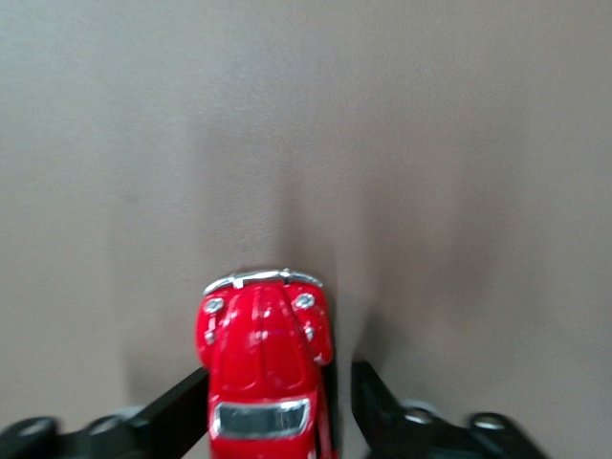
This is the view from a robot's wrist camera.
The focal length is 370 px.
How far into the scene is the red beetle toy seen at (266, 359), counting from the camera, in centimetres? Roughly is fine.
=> 12 cm
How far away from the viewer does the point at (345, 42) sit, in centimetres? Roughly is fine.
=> 13 cm
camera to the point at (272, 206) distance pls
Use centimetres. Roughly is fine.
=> 14 cm
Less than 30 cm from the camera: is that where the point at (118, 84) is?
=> yes
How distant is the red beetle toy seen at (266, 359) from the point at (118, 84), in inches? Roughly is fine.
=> 4 in
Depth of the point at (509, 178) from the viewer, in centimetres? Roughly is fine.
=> 13 cm
